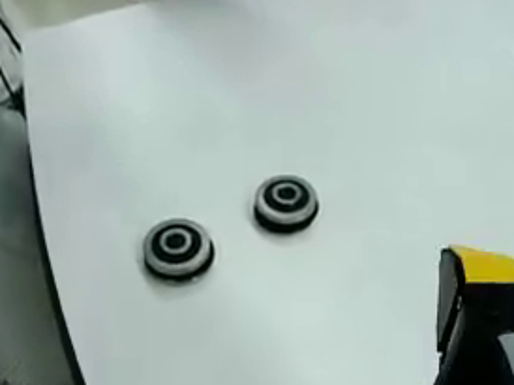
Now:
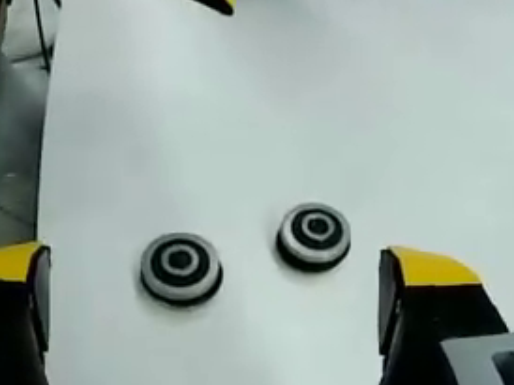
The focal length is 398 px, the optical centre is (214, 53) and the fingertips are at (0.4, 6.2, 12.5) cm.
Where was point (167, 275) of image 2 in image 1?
[167, 255]
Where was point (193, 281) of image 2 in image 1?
[189, 257]
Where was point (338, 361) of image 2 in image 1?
[328, 312]
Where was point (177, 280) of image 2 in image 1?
[175, 258]
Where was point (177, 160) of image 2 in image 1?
[154, 160]
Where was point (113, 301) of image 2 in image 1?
[123, 284]
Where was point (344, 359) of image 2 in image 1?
[333, 310]
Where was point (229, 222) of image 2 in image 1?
[210, 203]
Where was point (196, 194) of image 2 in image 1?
[175, 184]
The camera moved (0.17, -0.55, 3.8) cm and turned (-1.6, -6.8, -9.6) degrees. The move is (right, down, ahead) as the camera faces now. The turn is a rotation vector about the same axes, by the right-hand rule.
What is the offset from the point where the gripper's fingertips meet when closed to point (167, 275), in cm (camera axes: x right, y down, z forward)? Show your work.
Same point in image 1: (167, 255)
Lens distortion: too large to triangulate
Depth ≈ 18.0 cm
Right of the camera ≈ -2.4 cm
Down from the camera ≈ 11.3 cm
From the fingertips = (right, down, depth) - fingertips = (-2.4, 11.3, 18.0) - (0.4, 6.2, 12.5) = (-2.8, 5.1, 5.5) cm
Would closing now pinch that exact spot? no
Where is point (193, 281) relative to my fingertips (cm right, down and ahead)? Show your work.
Same point in image 1: (189, 257)
Lens distortion: too large to triangulate
Depth ≈ 17.8 cm
Right of the camera ≈ -1.0 cm
Down from the camera ≈ 11.5 cm
From the fingertips = (right, down, depth) - fingertips = (-1.0, 11.5, 17.8) - (0.4, 6.2, 12.5) = (-1.4, 5.3, 5.3) cm
Would closing now pinch that exact spot? no
